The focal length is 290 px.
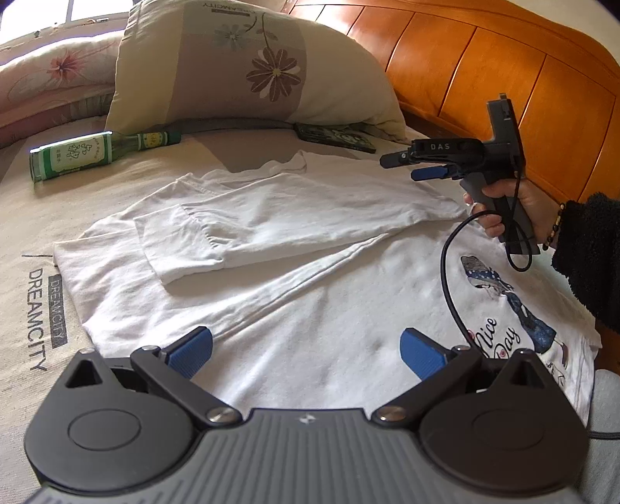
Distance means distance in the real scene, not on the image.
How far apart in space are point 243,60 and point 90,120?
376 mm

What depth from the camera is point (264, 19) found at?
409mm

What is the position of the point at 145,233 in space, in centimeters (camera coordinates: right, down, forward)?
(-14.0, -2.4, 22.2)

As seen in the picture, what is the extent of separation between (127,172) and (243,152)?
171 mm

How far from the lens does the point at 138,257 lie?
20.4 cm

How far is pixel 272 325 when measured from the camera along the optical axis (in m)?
0.187

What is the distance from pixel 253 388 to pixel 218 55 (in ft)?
1.581

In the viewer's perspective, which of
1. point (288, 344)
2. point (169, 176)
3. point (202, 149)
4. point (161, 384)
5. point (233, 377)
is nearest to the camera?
point (161, 384)

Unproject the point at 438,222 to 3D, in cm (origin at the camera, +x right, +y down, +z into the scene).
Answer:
(17.2, -5.2, 34.9)

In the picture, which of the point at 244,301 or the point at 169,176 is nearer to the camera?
the point at 244,301

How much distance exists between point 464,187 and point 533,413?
0.336 m

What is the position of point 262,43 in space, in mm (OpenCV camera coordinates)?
(-79, -394, 407)

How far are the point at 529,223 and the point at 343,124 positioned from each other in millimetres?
451

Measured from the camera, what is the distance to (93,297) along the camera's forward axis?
16.4cm

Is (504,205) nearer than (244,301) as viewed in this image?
No

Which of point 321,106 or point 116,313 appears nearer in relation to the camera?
point 116,313

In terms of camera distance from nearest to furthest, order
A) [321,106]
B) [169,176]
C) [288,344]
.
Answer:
[288,344]
[169,176]
[321,106]

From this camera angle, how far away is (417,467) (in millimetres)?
40

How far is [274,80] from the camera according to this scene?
0.439 meters

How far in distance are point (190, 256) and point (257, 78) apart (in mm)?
377

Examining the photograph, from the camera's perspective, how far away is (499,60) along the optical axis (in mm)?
576

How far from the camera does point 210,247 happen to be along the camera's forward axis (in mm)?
222

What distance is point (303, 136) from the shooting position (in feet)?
1.600
